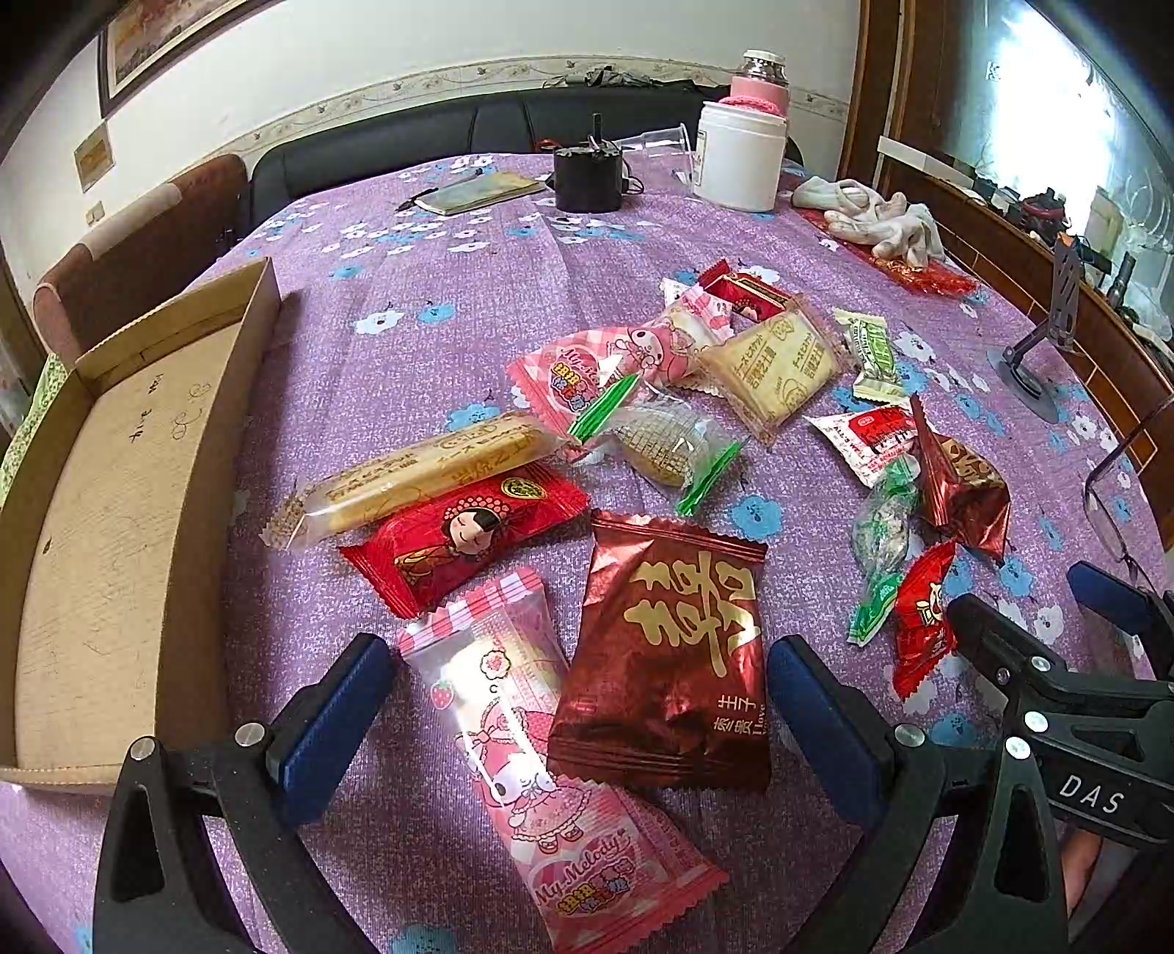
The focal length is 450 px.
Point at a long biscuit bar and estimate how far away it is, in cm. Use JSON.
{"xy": [426, 470], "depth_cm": 12.4}
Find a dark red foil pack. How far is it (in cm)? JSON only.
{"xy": [668, 654], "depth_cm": 9.4}
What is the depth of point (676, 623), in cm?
9.8
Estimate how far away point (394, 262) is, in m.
0.259
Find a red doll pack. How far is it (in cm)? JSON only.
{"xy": [463, 536], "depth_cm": 11.7}
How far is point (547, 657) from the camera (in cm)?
10.1
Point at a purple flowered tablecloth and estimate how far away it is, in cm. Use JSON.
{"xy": [456, 294], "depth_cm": 22.5}
